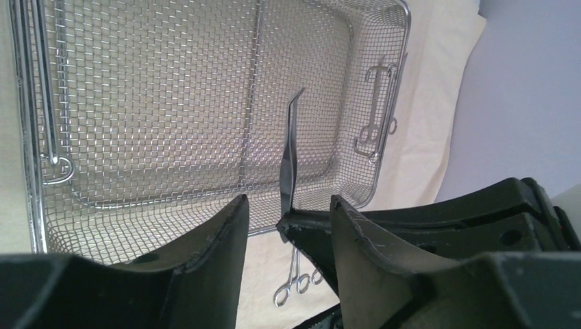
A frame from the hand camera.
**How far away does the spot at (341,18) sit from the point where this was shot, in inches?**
Approx. 14.2 inches.

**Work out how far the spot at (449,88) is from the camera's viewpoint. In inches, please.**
Approx. 24.9 inches.

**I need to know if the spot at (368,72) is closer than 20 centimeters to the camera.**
No.

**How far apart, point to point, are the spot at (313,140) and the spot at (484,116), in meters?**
Approx. 0.552 meters.

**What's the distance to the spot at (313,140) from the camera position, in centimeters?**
Approx. 38.5 centimeters.

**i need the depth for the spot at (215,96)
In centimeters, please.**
Approx. 27.8 centimeters.

